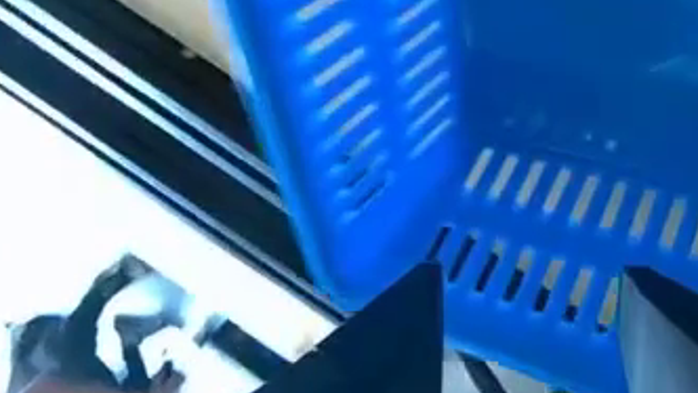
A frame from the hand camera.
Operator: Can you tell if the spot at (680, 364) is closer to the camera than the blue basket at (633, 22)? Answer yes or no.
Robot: yes
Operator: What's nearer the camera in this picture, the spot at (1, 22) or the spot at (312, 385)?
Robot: the spot at (312, 385)
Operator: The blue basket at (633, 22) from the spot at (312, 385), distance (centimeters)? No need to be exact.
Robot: 13 centimetres
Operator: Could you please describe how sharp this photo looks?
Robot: Rather blurry, with little fine detail
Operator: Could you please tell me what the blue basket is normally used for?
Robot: Holding or carrying items
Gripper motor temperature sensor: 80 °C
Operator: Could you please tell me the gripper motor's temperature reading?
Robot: The gripper motor's temperature reading is 80 °C.
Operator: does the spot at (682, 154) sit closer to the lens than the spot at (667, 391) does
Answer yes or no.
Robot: no
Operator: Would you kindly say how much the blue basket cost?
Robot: Sorry, I can't tell from the photo
